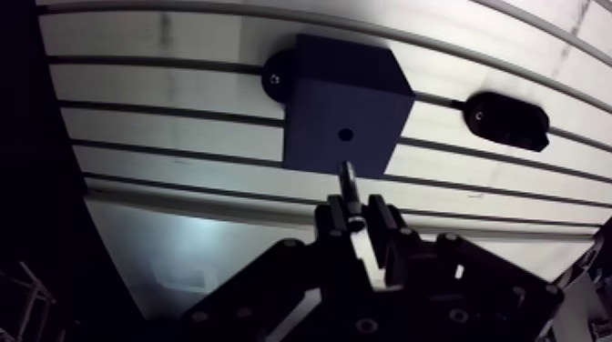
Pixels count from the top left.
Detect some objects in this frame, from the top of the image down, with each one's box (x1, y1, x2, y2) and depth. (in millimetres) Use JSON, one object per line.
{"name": "dark blue box", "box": [283, 35, 414, 178], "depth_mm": 208}
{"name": "black plastic part", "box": [261, 50, 295, 104], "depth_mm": 259}
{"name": "black plastic part", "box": [463, 92, 549, 152], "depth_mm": 276}

